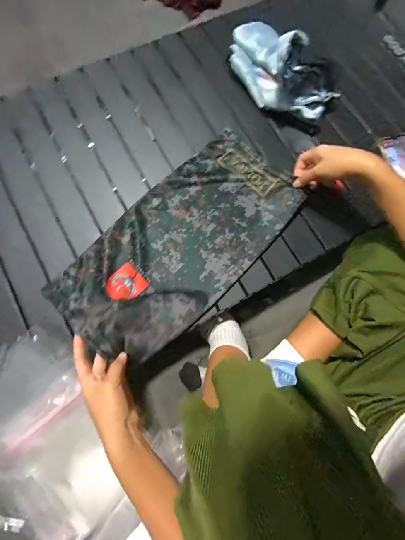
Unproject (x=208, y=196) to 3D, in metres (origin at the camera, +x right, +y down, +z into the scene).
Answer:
(0.011, -0.139, 0.484)

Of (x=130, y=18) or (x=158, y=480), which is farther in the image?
(x=130, y=18)

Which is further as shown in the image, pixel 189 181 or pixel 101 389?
pixel 189 181

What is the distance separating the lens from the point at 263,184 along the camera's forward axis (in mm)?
493

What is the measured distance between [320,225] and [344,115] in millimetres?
252

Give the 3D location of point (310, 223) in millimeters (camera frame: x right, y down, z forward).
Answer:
(213, -91, 498)

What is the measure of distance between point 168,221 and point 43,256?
228 mm

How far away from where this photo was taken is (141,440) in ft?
1.044

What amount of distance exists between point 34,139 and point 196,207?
0.350 meters

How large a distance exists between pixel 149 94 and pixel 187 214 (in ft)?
0.925

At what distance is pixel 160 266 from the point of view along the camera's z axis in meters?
0.453

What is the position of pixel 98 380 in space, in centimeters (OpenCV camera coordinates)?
(-14.1, 15.1, 34.6)

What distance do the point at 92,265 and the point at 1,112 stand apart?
37.9cm

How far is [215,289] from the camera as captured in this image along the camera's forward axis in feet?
1.467

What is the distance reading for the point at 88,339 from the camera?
14.94 inches

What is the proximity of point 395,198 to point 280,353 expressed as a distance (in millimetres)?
312

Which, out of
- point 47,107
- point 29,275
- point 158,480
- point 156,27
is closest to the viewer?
point 158,480

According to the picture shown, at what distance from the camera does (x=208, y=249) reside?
1.544 feet

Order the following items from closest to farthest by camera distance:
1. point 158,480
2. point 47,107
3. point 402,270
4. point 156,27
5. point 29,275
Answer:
point 158,480
point 402,270
point 29,275
point 47,107
point 156,27

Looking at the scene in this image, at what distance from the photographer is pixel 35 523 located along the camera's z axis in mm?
369

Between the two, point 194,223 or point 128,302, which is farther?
point 194,223

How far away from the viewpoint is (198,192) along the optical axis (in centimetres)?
48.4

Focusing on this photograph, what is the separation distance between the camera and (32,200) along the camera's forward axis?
1.547 ft
